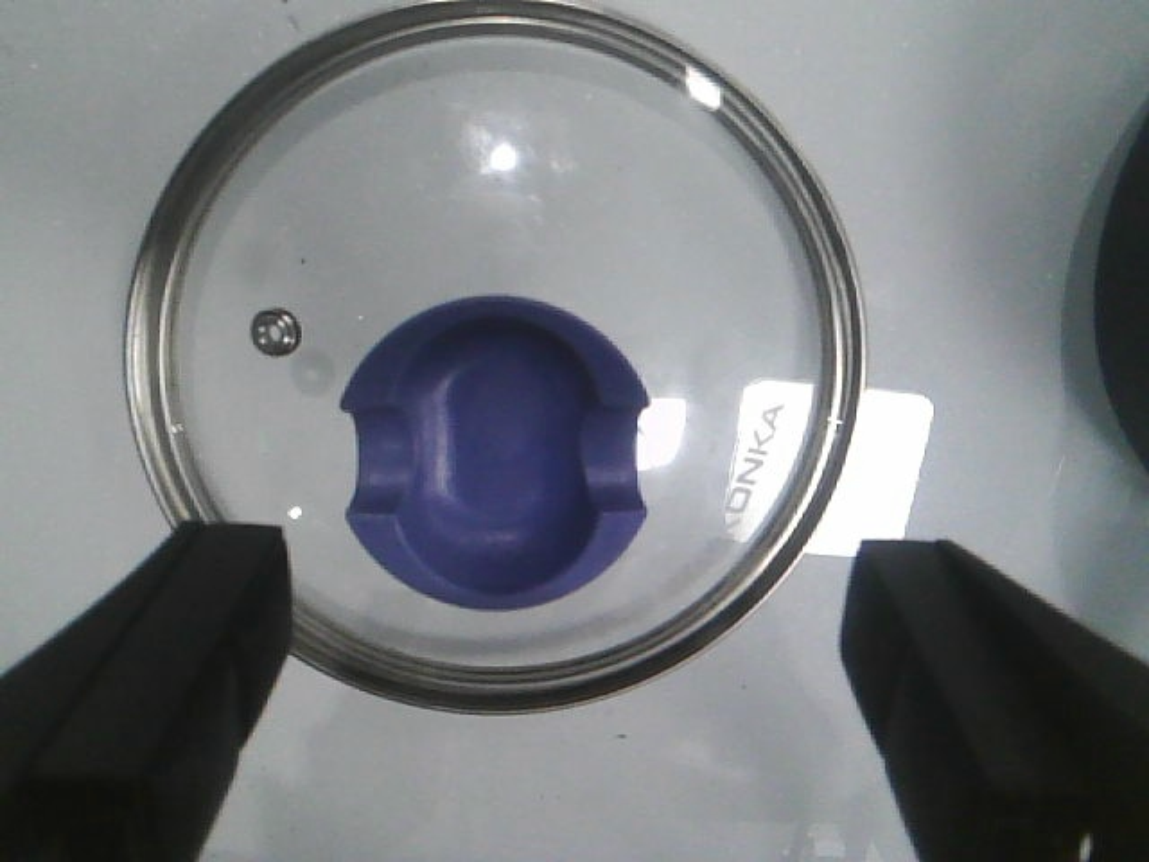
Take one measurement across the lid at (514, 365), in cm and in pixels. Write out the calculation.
Physical size ~ 17.6 cm
Edges: (250, 86), (747, 611)
Size in pixels = sqrt((747 - 250)**2 + (611 - 86)**2) = 723 px
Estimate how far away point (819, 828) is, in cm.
25.8
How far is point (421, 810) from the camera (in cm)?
24.6
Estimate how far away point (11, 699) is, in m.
0.07
